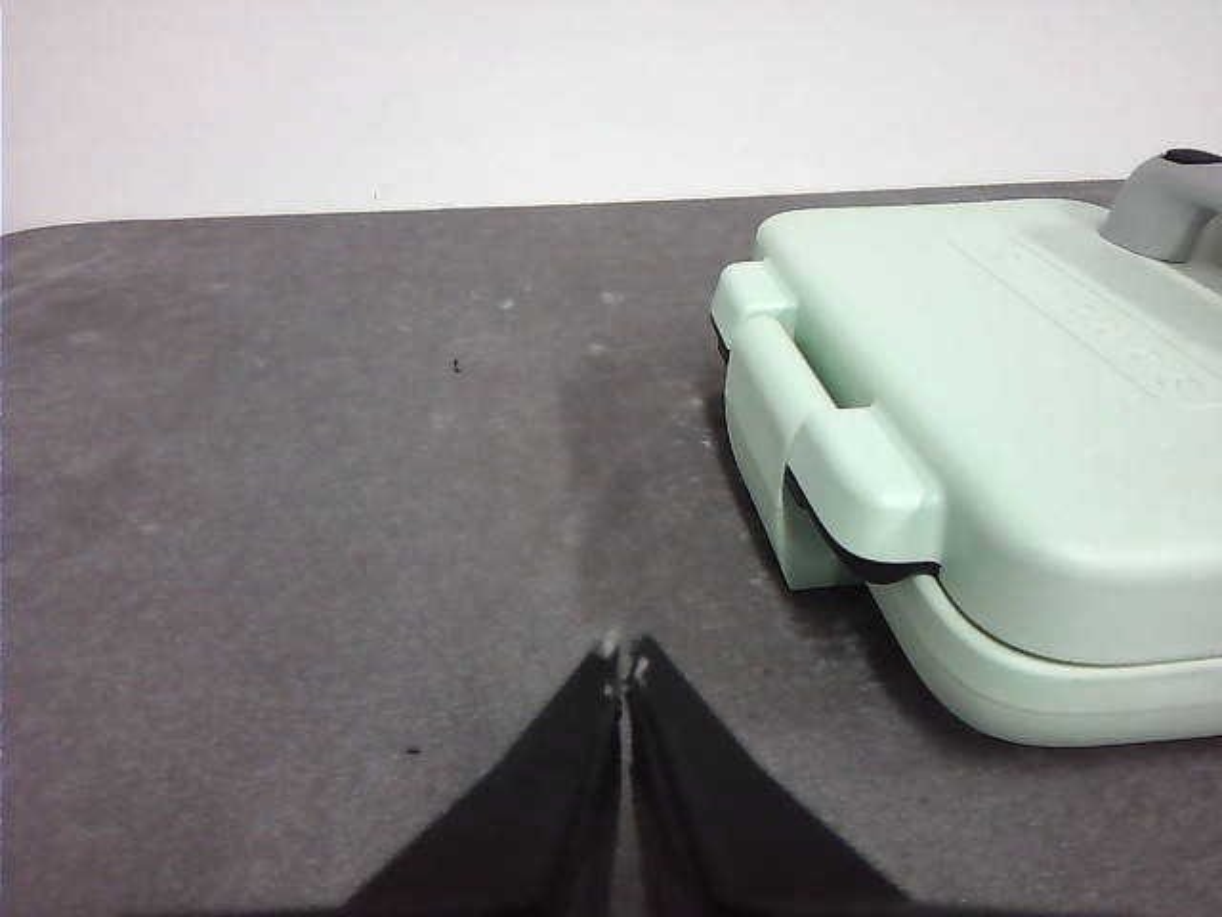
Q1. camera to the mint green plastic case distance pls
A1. ~23.7 cm

